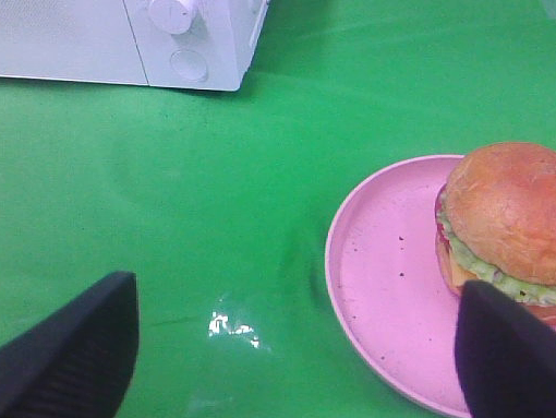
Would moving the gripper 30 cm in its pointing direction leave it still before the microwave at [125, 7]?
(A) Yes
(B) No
A

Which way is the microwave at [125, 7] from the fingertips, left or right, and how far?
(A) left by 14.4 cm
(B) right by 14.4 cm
A

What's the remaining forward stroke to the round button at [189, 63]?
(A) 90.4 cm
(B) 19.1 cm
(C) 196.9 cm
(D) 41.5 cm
D

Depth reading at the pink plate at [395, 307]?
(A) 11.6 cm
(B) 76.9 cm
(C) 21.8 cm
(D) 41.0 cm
D

